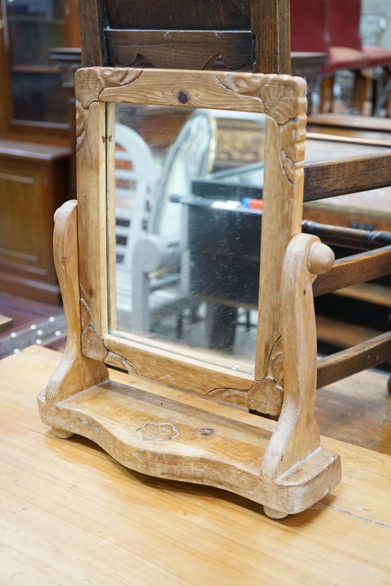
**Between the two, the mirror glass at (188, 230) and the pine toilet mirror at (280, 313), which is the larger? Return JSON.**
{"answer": "pine toilet mirror"}

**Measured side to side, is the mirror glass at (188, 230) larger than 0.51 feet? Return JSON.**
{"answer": true}

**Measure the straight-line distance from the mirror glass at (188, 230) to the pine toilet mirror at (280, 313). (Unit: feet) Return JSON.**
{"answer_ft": 1.0}

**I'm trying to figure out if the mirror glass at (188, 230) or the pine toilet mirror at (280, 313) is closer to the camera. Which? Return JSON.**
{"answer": "pine toilet mirror"}

